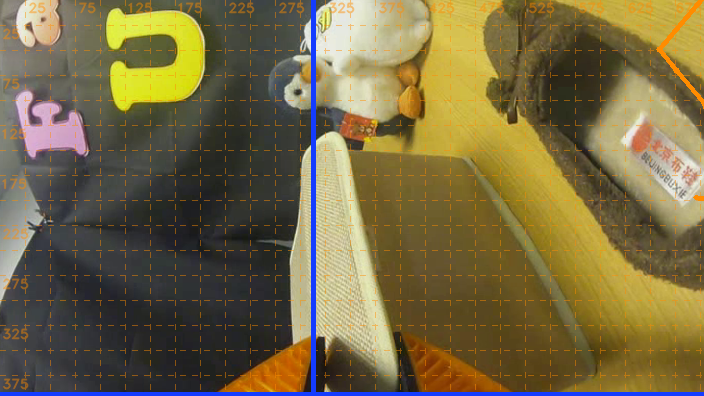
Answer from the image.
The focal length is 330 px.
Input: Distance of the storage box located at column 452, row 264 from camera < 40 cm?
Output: yes
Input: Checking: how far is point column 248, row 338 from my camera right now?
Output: 78.6 cm
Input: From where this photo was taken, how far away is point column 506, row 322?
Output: 17.4 cm
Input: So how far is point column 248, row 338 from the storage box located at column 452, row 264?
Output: 77.4 cm
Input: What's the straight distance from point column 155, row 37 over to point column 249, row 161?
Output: 49.6 cm
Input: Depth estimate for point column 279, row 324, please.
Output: 83.8 cm
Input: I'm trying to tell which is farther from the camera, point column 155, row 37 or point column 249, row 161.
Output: point column 249, row 161
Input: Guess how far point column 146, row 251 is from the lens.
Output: 92.5 cm
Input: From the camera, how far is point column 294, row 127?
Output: 87.7 cm
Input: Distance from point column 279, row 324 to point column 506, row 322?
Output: 78.8 cm
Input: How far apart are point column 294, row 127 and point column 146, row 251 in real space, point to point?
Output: 65.8 cm
